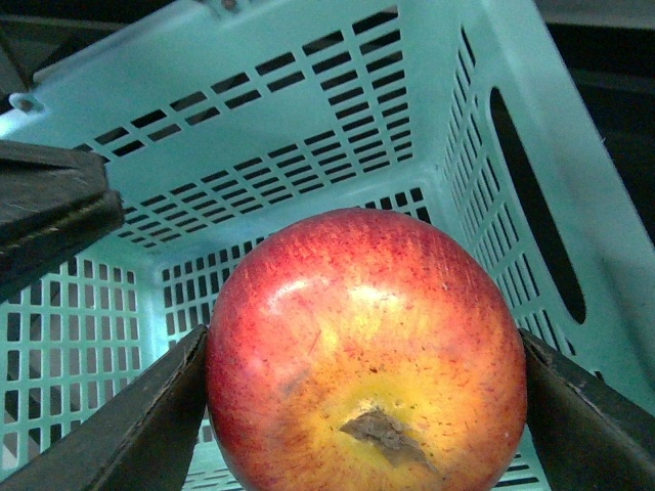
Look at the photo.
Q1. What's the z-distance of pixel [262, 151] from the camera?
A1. 11.8 in

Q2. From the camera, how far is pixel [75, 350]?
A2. 13.4 in

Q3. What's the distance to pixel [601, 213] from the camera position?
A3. 5.0 in

